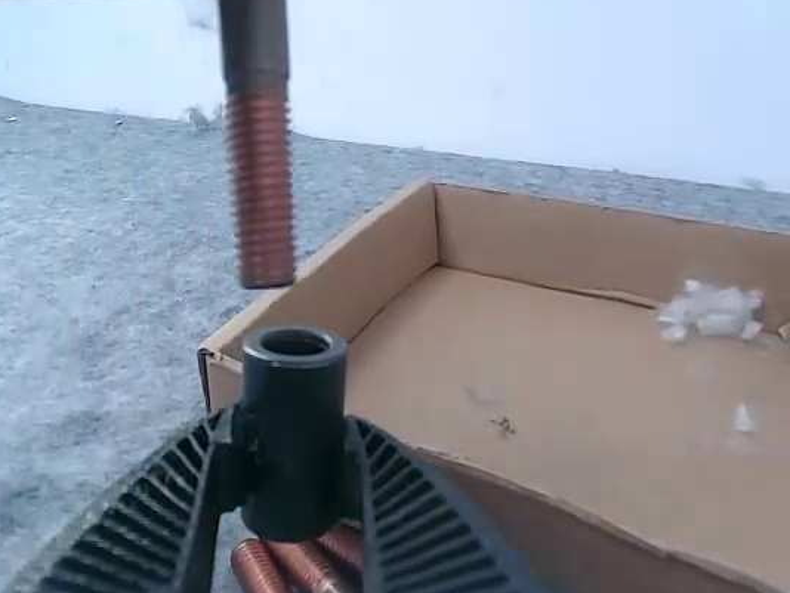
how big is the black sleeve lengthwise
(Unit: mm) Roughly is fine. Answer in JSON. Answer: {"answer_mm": 38}
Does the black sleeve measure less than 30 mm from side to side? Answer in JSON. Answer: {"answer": true}
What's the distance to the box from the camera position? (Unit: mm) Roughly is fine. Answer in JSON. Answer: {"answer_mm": 229}
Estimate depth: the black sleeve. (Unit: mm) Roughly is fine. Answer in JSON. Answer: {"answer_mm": 113}
